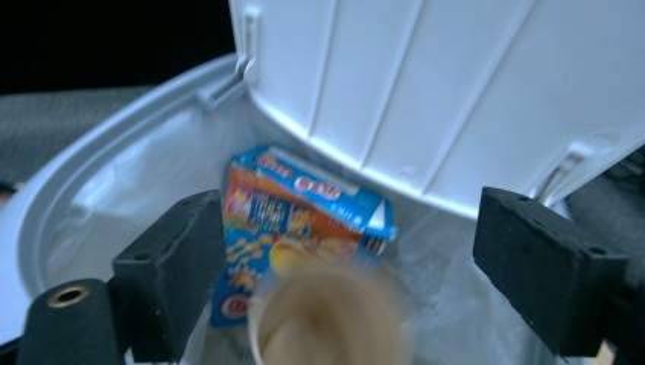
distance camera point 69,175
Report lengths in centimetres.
12.0 centimetres

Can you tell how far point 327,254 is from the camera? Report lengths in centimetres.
20.2 centimetres

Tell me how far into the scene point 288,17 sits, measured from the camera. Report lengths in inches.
5.6 inches

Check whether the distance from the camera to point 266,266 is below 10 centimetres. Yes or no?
no

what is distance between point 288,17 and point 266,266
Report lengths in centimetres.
14.5 centimetres

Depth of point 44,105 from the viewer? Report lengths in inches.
53.0 inches

